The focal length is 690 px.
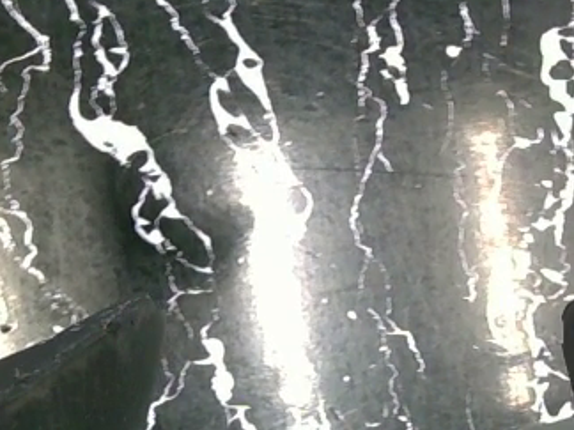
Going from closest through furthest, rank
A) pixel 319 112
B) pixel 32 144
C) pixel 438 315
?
pixel 32 144
pixel 319 112
pixel 438 315

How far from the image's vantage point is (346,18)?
30.7 centimetres

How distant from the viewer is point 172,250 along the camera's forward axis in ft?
0.97

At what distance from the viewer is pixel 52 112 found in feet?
0.93

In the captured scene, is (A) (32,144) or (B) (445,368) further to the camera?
(B) (445,368)

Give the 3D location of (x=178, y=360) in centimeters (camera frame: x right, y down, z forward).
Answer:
(-4.5, 6.2, 30.1)

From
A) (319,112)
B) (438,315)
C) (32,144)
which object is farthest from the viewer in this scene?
(438,315)

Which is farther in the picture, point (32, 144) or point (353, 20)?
point (353, 20)

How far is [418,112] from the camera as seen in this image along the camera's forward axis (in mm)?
319

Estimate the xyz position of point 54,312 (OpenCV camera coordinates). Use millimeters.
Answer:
(-92, 39, 288)

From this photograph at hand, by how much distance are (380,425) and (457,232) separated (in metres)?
0.10

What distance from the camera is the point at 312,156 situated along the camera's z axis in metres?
0.31

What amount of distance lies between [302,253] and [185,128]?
0.07 metres

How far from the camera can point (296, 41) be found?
303mm

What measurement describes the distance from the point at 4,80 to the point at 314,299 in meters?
0.15

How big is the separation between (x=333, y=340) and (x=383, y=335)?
2.4cm

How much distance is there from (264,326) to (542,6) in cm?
20.6

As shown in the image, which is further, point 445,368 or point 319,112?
point 445,368

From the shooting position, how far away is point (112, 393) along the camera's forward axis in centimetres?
12.2

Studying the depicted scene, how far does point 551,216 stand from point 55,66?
0.786ft

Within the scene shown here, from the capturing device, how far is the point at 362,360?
1.054ft

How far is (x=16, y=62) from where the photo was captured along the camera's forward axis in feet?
0.91

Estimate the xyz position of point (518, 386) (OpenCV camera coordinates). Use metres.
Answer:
(0.119, 0.089, 0.343)
